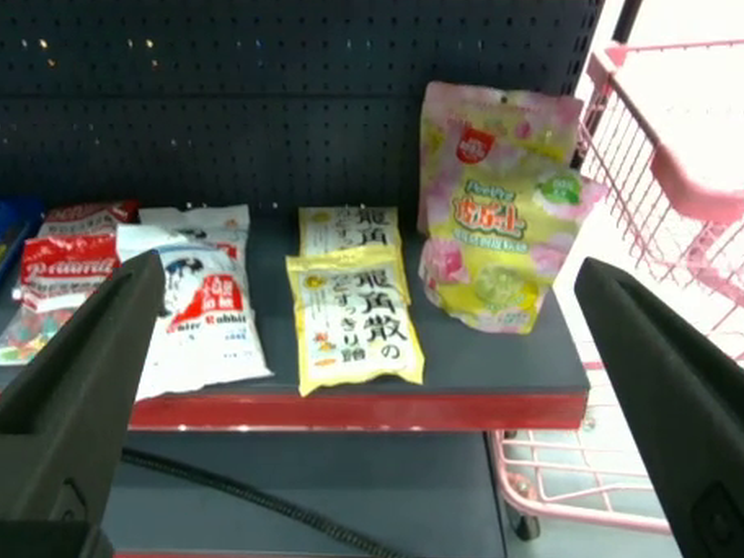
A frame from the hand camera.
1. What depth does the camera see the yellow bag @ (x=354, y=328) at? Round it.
56 cm.
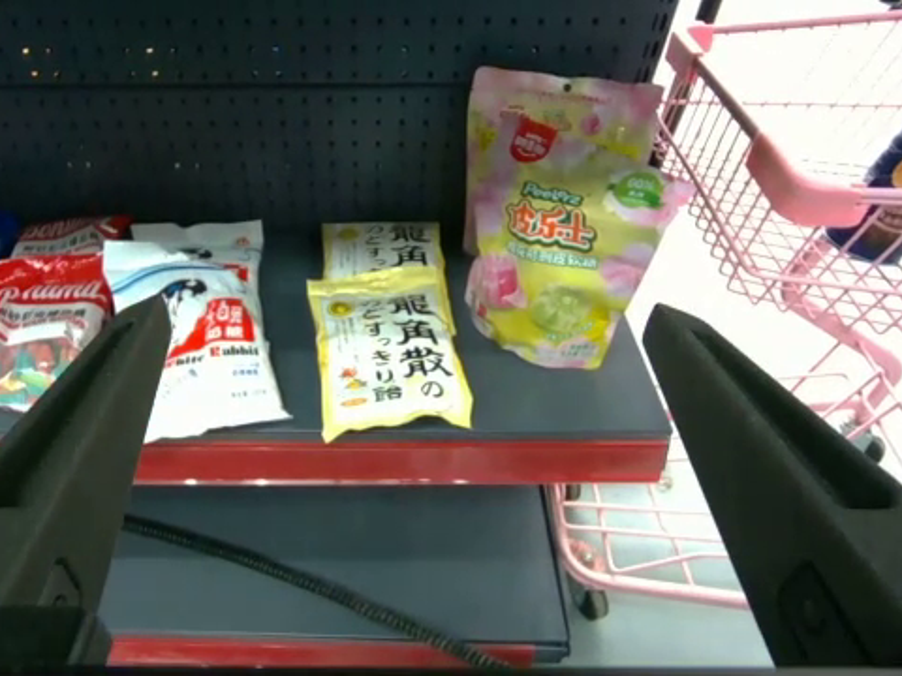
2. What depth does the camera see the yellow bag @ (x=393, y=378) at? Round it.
53 cm.
